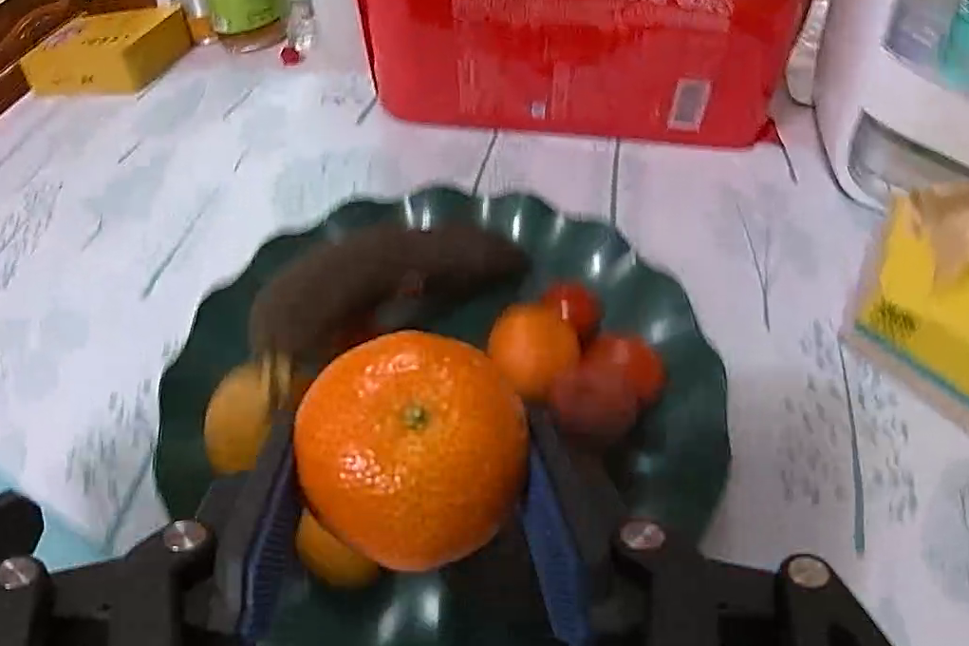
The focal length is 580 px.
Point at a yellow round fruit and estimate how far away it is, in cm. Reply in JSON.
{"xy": [326, 556], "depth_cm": 18.4}
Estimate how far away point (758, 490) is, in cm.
20.4
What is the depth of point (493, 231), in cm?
27.7
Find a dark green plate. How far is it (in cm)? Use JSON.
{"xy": [463, 624], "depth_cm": 17.8}
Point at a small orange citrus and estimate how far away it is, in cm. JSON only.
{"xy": [410, 440], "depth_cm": 10.3}
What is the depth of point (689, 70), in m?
0.313
